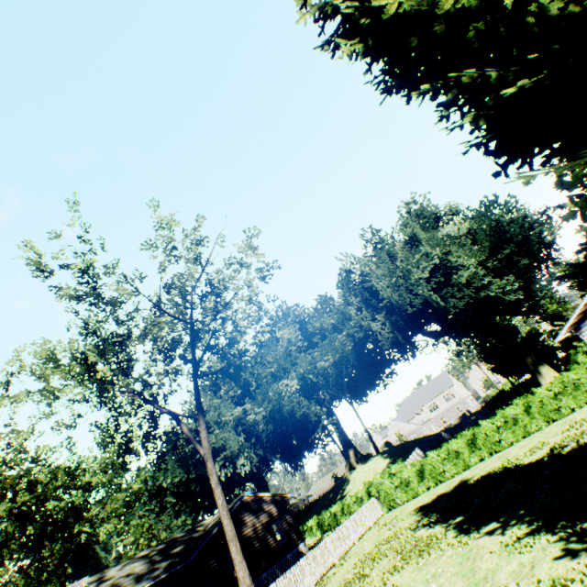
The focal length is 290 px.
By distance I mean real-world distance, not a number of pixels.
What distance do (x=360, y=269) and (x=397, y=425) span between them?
172ft

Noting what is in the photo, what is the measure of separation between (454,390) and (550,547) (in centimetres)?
7769

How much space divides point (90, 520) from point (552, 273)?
58325 mm

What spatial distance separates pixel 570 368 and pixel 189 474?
39625mm

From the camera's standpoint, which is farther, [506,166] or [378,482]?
[378,482]

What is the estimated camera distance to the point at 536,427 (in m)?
18.6

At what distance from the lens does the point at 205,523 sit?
27141mm

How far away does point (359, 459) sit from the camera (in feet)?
157

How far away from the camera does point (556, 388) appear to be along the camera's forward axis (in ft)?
59.3

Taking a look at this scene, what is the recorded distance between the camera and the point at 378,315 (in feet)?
107

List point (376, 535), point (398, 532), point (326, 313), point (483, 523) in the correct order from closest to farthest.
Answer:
point (483, 523)
point (398, 532)
point (376, 535)
point (326, 313)

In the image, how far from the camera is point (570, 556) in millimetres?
6359

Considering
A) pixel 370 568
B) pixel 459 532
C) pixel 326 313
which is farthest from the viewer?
pixel 326 313

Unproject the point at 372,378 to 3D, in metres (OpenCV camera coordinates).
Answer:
(13.43, 14.36, 49.69)

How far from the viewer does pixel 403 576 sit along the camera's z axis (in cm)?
1049

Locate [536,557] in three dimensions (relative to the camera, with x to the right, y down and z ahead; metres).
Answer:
(5.81, 6.31, 7.02)

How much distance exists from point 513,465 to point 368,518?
1191 centimetres

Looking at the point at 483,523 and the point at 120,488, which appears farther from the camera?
the point at 120,488

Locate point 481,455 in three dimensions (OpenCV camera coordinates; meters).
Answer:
(12.71, 10.97, 19.89)

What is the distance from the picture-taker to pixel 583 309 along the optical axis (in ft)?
67.8

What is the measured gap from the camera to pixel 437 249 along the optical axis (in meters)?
26.4

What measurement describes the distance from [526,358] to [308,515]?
43.4m

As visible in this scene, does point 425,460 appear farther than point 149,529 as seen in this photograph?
No
